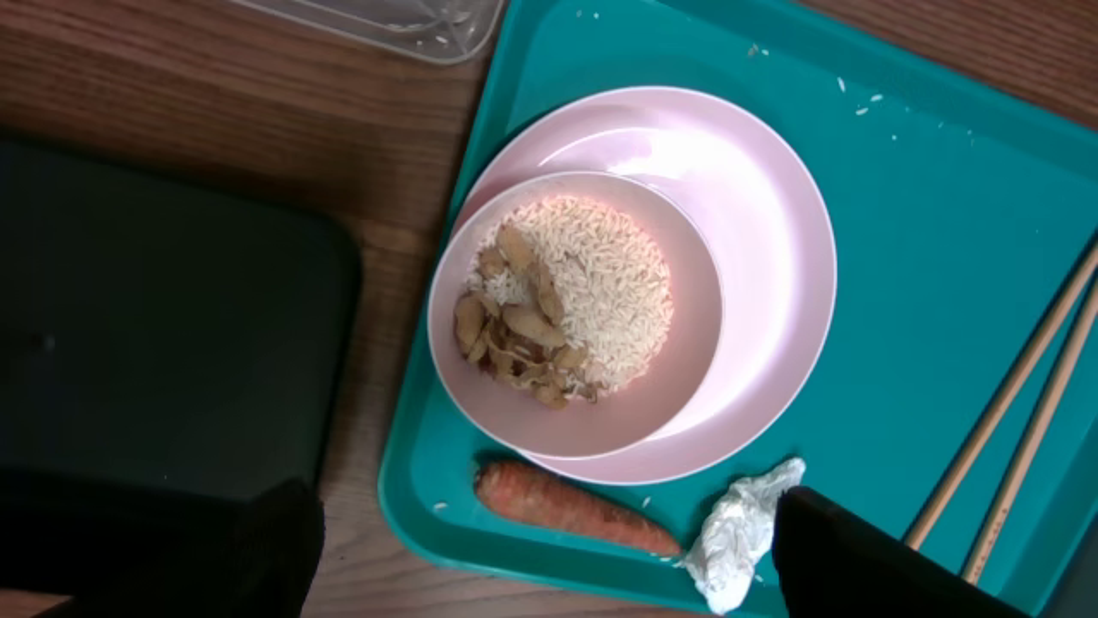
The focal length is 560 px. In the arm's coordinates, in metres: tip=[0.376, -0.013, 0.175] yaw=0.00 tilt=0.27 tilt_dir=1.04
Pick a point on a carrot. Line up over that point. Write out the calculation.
Carrot: pixel (524, 495)
Going straight down, the gripper lands at: (499, 314)
Gap right in the picture: about 0.011 m
Gap up in the picture: about -0.090 m
Picture right, in the arm's axes = (cos(yaw), sin(yaw)) = (cos(0.00), sin(0.00)) = (1.000, 0.000)
Picture up, in the arm's axes = (-sin(yaw), cos(yaw)) = (0.000, 1.000)
Move = gap right * picture right + gap up * picture up = 0.011 * (1.000, 0.000) + (-0.090) * (0.000, 1.000) = (0.011, -0.090) m
New position = tip + move = (0.376, -0.013) + (0.011, -0.090) = (0.387, -0.103) m
Length of the move = sqrt(0.011^2 + (-0.090)^2) = 0.091 m
Already lined up (within 0.02 m)? 0.091 >= 0.02, so no
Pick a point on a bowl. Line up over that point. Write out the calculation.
Bowl: pixel (589, 430)
Going straight down, the gripper lands at: (499, 314)
Gap right in the picture: about 0.039 m
Gap up in the picture: about -0.052 m
Picture right, in the arm's axes = (cos(yaw), sin(yaw)) = (cos(0.00), sin(0.00)) = (1.000, 0.000)
Picture up, in the arm's axes = (-sin(yaw), cos(yaw)) = (0.000, 1.000)
Move = gap right * picture right + gap up * picture up = 0.039 * (1.000, 0.000) + (-0.052) * (0.000, 1.000) = (0.039, -0.052) m
New position = tip + move = (0.376, -0.013) + (0.039, -0.052) = (0.415, -0.065) m
Length of the move = sqrt(0.039^2 + (-0.052)^2) = 0.065 m
Already lined up (within 0.02 m)? 0.065 >= 0.02, so no
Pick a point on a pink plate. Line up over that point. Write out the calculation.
Pink plate: pixel (664, 136)
Going straight down, the gripper lands at: (499, 314)
Gap right in the picture: about 0.076 m
Gap up in the picture: about 0.077 m
Picture right, in the arm's axes = (cos(yaw), sin(yaw)) = (cos(0.00), sin(0.00)) = (1.000, 0.000)
Picture up, in the arm's axes = (-sin(yaw), cos(yaw)) = (0.000, 1.000)
Move = gap right * picture right + gap up * picture up = 0.076 * (1.000, 0.000) + 0.077 * (0.000, 1.000) = (0.076, 0.077) m
New position = tip + move = (0.376, -0.013) + (0.076, 0.077) = (0.452, 0.064) m
Length of the move = sqrt(0.076^2 + 0.077^2) = 0.108 m
Already lined up (within 0.02 m)? 0.108 >= 0.02, so no
